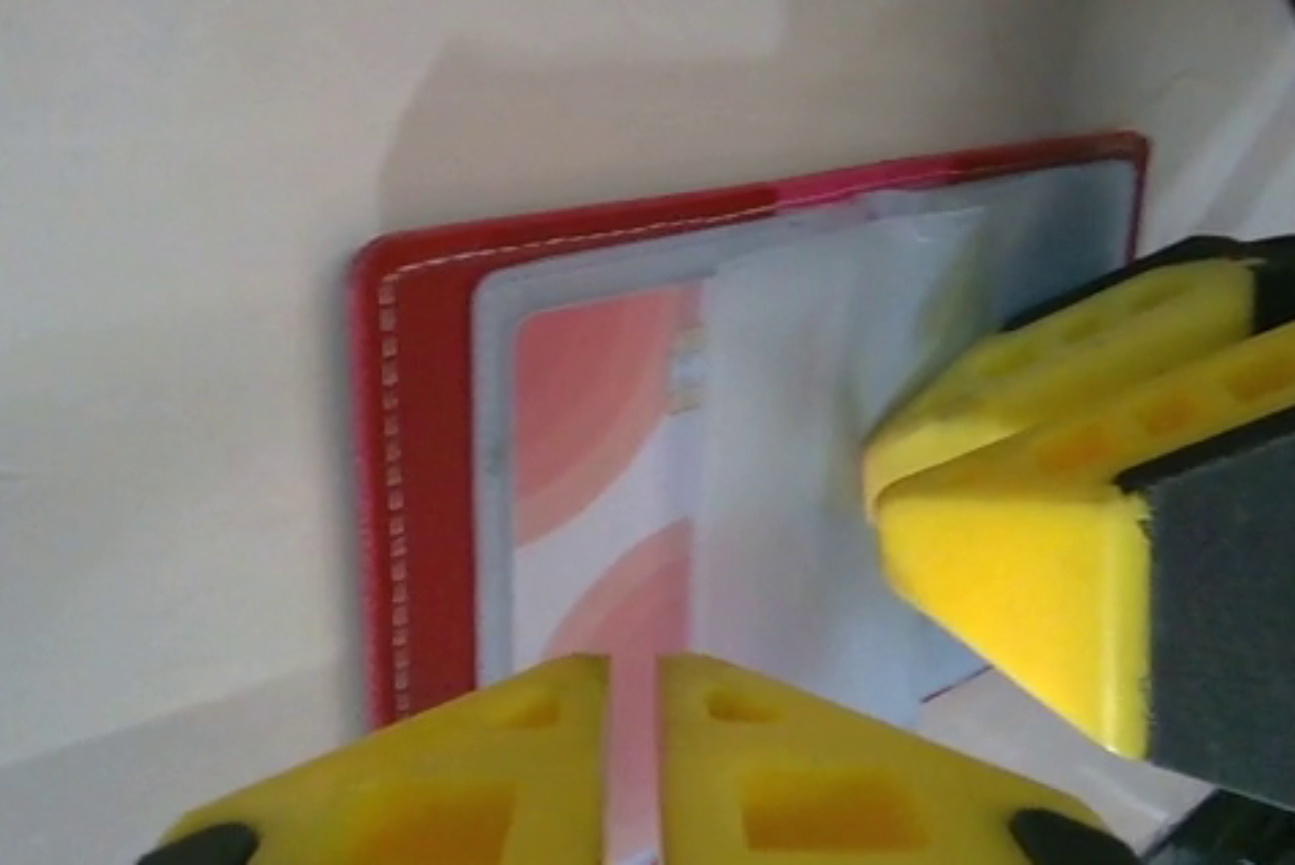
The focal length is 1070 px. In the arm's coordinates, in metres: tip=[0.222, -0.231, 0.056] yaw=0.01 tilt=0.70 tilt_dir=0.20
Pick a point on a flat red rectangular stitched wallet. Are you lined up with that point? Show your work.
Flat red rectangular stitched wallet: at (413, 475)
Spot straight below the gripper: (441, 553)
Offset right in the image ≈ -0.002 m
Offset up in the image ≈ 0.010 m
Image right, in the arm's axes = (cos(yaw), sin(yaw)) = (cos(0.01), sin(0.01)) = (1.000, 0.010)
Image up, in the arm's axes = (-sin(yaw), cos(yaw)) = (-0.010, 1.000)
Move = offset right · image right + offset up · image up = -0.002 · (1.000, 0.010) + 0.010 · (-0.010, 1.000) = (-0.002, 0.010) m
Target = tip + move = (0.222, -0.231) + (-0.002, 0.010) = (0.220, -0.221) m
Distance to move = √((-0.002)² + 0.010²) = 0.010 m
Lined up (within 0.02 m)? 0.010 < 0.02, so yes
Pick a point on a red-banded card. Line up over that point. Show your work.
Red-banded card: at (594, 448)
Spot straight below the gripper: (441, 553)
Offset right in the image ≈ 0.022 m
Offset up in the image ≈ 0.006 m
Image right, in the arm's axes = (cos(yaw), sin(yaw)) = (cos(0.01), sin(0.01)) = (1.000, 0.010)
Image up, in the arm's axes = (-sin(yaw), cos(yaw)) = (-0.010, 1.000)
Move = offset right · image right + offset up · image up = 0.022 · (1.000, 0.010) + 0.006 · (-0.010, 1.000) = (0.022, 0.006) m
Target = tip + move = (0.222, -0.231) + (0.022, 0.006) = (0.244, -0.225) m
Distance to move = √(0.022² + 0.006²) = 0.023 m
Lined up already (within 0.02 m)? 0.023 ≥ 0.02, so no
